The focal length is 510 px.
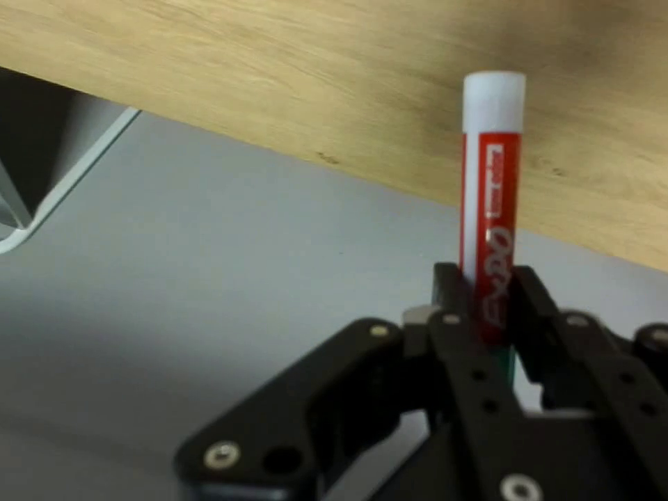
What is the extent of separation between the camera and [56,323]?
742 mm

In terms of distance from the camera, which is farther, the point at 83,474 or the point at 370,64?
the point at 83,474

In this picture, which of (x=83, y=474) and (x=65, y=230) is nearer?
(x=83, y=474)

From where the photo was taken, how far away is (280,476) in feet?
0.287

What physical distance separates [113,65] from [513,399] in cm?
55.4

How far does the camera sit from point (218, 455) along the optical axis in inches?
3.33

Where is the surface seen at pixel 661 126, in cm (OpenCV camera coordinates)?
(28.6, -10.9, 42.2)

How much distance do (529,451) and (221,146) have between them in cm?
85.9

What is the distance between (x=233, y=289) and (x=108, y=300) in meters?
0.172

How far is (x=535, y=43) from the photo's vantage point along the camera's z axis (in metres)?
0.401

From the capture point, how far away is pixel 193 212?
81.8 cm

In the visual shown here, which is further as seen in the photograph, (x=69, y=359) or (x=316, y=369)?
(x=69, y=359)

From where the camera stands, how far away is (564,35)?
391 millimetres

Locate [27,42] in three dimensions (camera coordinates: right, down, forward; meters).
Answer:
(-0.306, -0.209, 0.545)

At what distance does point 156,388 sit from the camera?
2.273 feet

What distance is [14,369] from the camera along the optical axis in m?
0.713

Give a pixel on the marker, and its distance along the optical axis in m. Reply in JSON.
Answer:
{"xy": [491, 180], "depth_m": 0.148}

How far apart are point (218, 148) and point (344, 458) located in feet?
2.688
